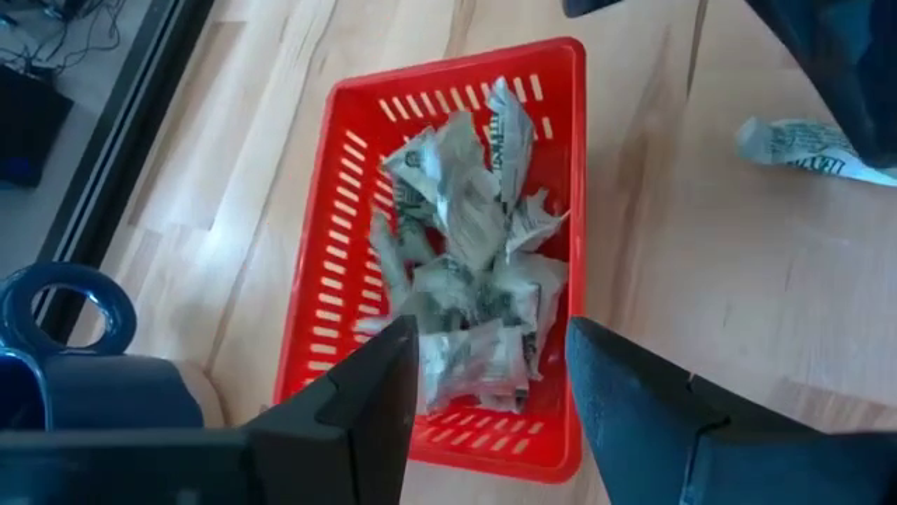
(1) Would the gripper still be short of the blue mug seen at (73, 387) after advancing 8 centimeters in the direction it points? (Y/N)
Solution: N.
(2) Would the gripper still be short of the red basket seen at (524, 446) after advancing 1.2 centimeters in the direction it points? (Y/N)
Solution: Y.
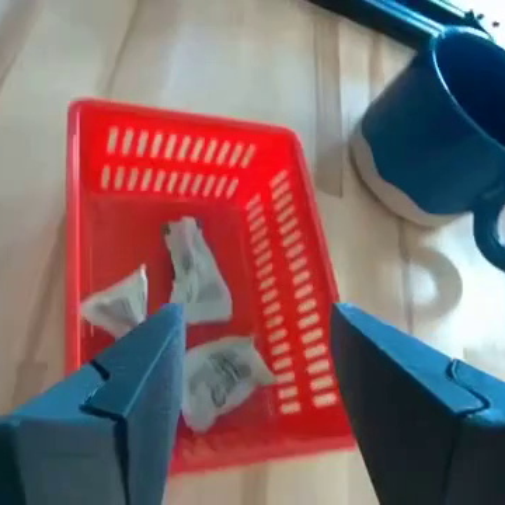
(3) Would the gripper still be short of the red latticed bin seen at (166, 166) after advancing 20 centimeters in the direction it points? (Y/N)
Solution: N.
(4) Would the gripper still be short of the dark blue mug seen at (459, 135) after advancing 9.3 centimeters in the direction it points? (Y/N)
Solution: Y.
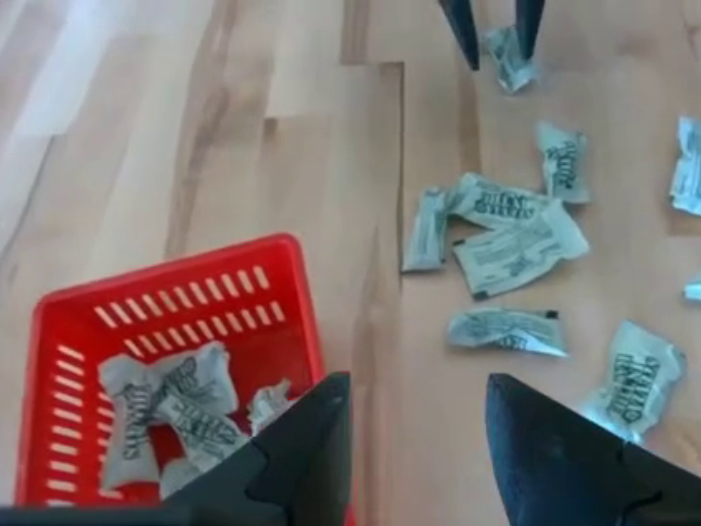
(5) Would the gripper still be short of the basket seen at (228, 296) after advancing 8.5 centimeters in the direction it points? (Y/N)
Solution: Y.
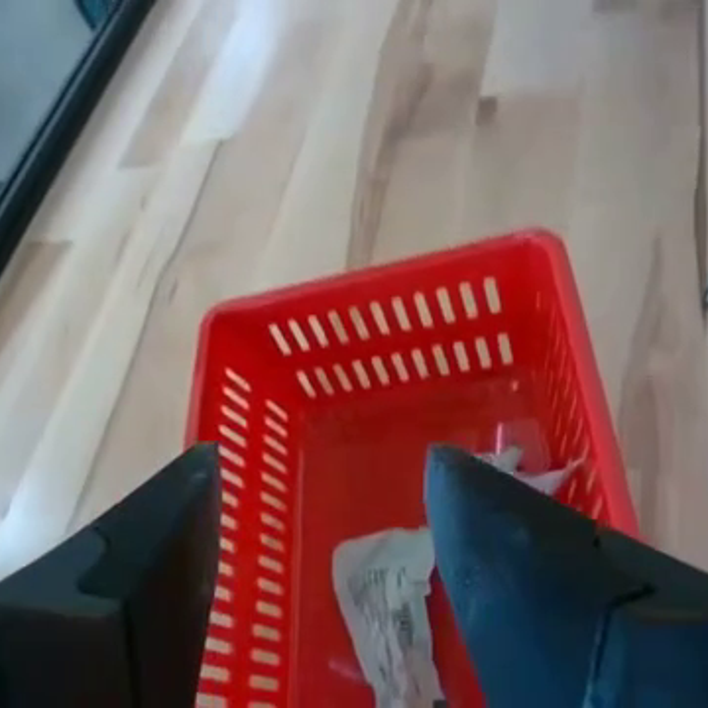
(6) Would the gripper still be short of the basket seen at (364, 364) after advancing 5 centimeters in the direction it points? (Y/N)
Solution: Y.
